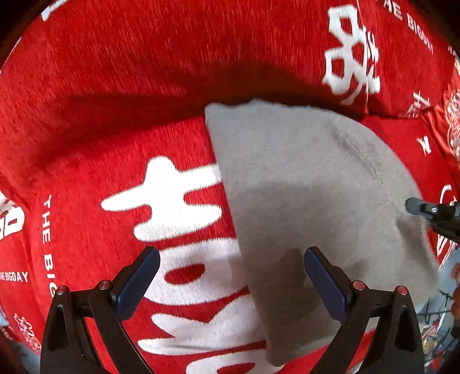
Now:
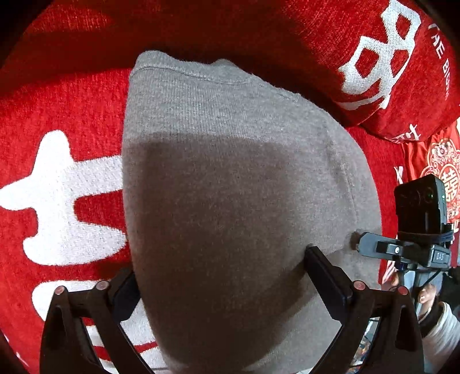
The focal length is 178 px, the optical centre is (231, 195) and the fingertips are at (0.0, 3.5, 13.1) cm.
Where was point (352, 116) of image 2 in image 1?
[356, 108]
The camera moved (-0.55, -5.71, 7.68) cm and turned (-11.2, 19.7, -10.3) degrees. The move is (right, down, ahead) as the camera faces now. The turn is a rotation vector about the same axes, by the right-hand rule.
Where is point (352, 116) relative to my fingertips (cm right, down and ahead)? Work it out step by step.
Same point in image 1: (356, 108)
Lens distortion: too large to triangulate
Estimated depth ~ 17.6 cm
Right of the camera ~ 15.8 cm
Down from the camera ~ -10.3 cm
From the fingertips = (right, down, depth) - fingertips = (15.8, -10.3, 17.6) - (0.0, 3.5, 13.1) = (15.8, -13.8, 4.5) cm
Would closing now pinch that exact spot? no
